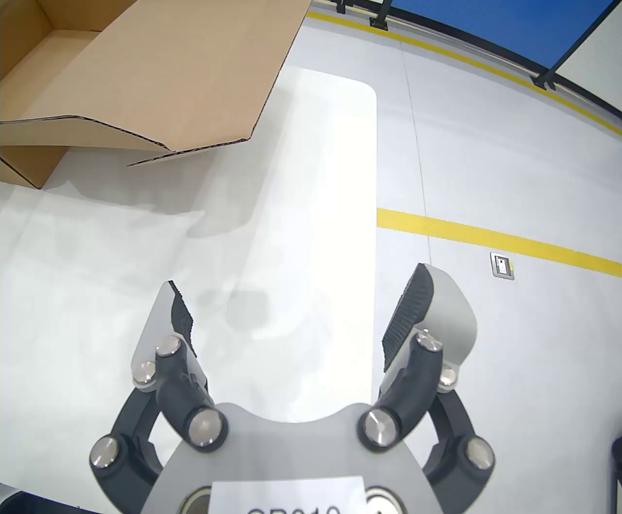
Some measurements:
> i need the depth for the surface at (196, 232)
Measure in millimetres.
Looks like 245 millimetres.
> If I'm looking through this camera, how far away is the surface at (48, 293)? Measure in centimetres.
It's about 21.3 centimetres away.
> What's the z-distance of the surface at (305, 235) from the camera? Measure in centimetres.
Close to 24.7 centimetres.
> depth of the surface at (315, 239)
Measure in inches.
It's 9.7 inches away.
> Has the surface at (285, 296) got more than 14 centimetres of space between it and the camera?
Yes
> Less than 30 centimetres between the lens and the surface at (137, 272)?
Yes
